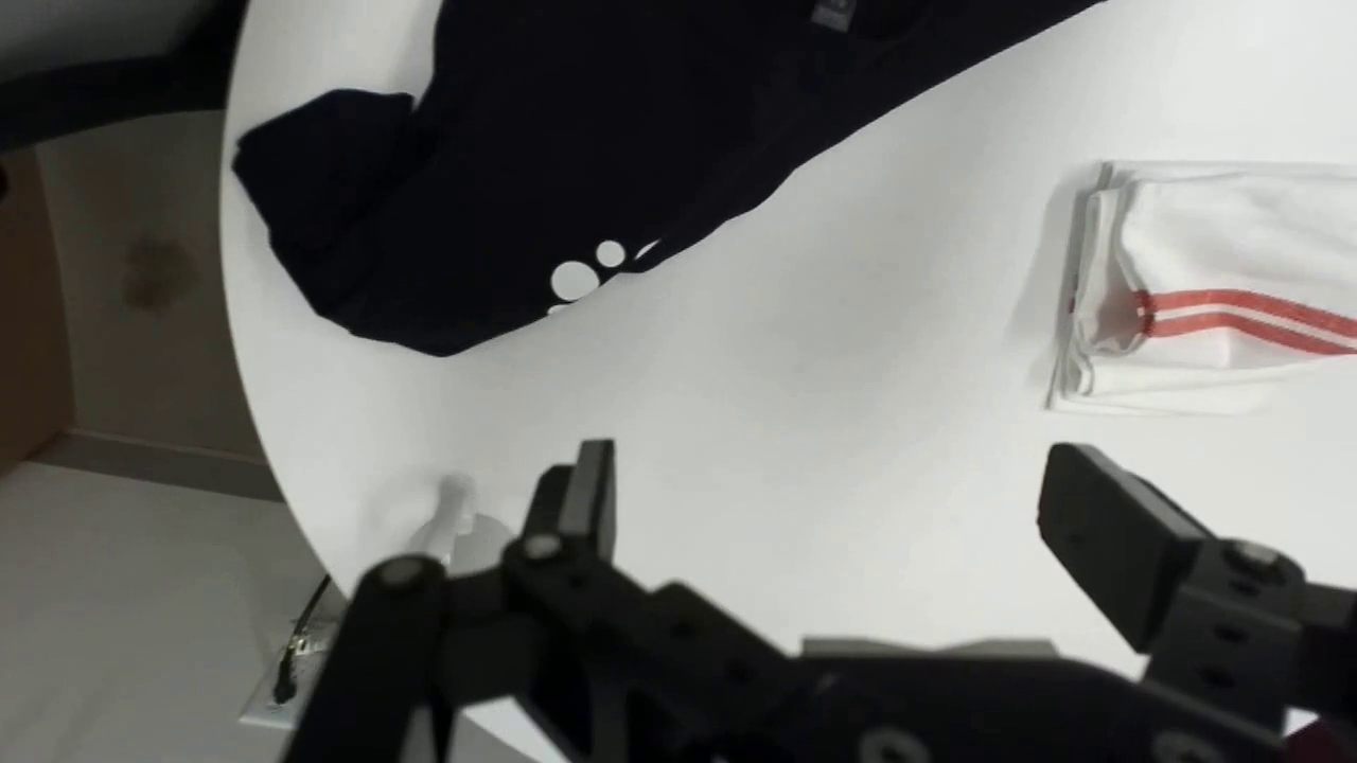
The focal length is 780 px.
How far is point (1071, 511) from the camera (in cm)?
15.0
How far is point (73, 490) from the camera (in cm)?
126.6
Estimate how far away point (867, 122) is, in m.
0.41
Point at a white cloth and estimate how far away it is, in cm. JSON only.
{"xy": [1239, 260], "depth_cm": 41.9}
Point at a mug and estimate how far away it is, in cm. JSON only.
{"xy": [477, 539], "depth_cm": 51.9}
